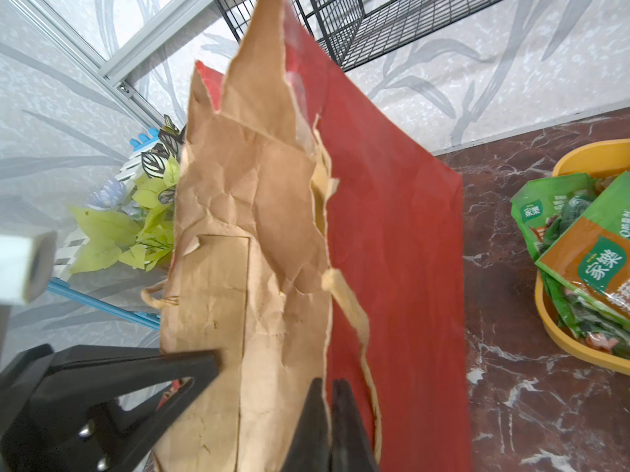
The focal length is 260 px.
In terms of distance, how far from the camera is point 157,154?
40.9 cm

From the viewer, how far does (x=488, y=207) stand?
1.323 ft

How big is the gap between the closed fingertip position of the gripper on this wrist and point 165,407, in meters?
0.122

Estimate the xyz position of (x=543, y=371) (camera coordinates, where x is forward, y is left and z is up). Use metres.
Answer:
(0.277, -0.251, -0.139)

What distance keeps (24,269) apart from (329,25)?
16.97 inches

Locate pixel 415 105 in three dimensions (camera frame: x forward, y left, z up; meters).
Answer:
(0.484, -0.187, 0.226)

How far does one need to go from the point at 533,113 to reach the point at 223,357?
22.91 inches

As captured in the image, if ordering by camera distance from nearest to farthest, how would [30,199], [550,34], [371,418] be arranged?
[371,418], [550,34], [30,199]

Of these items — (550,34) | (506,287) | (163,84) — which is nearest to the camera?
(506,287)

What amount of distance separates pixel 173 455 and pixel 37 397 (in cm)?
8.9

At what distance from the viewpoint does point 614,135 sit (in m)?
0.360

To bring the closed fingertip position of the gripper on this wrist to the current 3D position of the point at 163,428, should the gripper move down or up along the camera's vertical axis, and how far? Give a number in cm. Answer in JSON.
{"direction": "down", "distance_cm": 5.2}

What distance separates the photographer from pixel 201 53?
496 millimetres

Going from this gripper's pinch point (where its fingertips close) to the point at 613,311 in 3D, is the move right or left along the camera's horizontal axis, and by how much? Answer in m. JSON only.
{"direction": "right", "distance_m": 0.267}

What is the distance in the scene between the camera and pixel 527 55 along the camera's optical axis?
1.262ft

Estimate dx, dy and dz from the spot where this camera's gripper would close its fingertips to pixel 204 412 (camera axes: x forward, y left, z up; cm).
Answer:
(7.9, 7.6, -5.4)

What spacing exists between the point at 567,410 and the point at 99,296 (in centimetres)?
72.5

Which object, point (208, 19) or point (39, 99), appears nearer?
point (208, 19)

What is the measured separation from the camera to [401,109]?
495mm

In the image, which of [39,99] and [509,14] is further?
[39,99]

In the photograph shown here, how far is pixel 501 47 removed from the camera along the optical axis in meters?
0.386

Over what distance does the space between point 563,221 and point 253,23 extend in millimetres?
354

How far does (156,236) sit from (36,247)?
295 mm

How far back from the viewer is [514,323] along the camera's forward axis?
1.025ft

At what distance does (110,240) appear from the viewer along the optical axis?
1.311ft

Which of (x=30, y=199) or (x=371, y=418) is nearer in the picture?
(x=371, y=418)

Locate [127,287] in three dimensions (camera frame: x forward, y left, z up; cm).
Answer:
(56.9, 38.5, -9.9)
